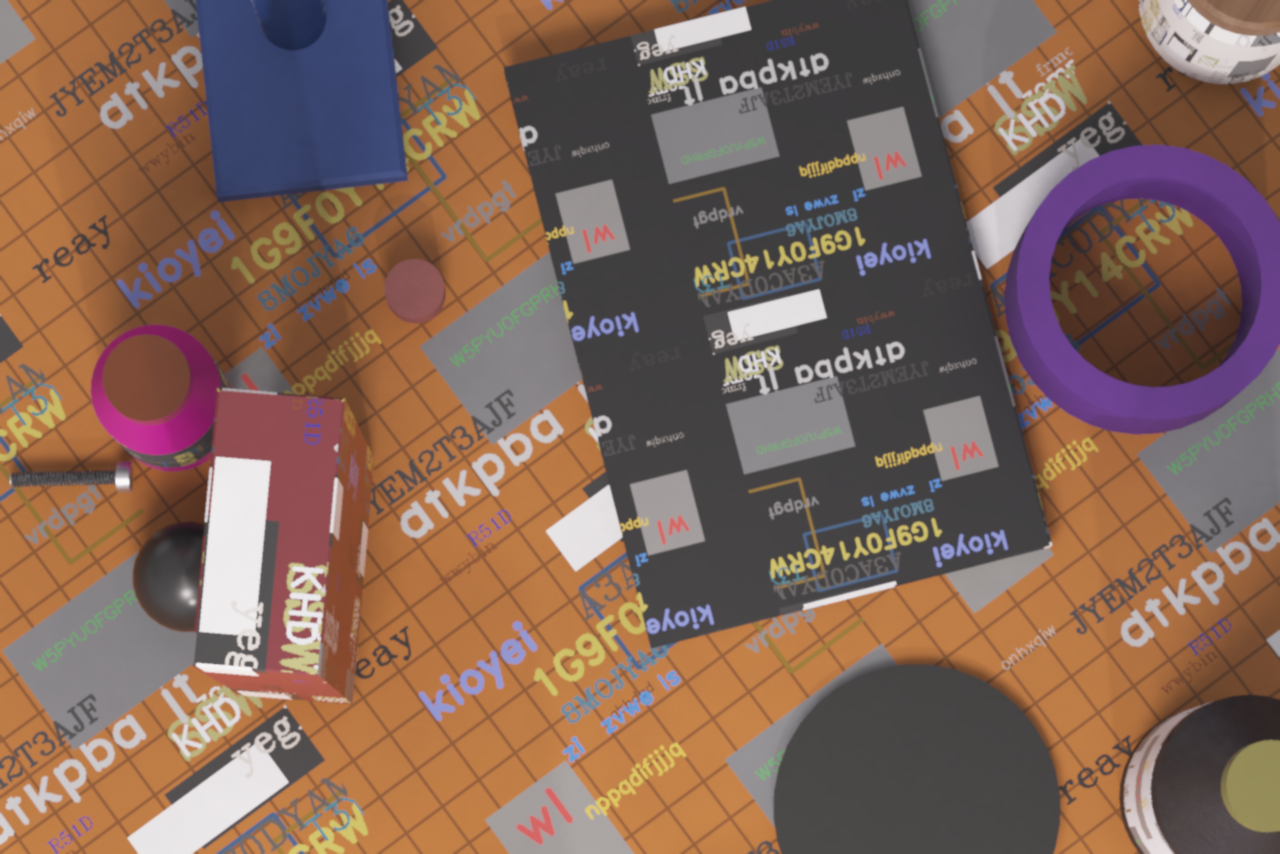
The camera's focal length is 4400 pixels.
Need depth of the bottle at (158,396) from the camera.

1.51 metres

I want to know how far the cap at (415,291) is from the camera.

1.60 metres

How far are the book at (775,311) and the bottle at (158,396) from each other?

0.24 metres

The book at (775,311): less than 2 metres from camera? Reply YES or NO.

YES

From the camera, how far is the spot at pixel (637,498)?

1.60 metres

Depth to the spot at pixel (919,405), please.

1.60 metres

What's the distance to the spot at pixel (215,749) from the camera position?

1.60 metres

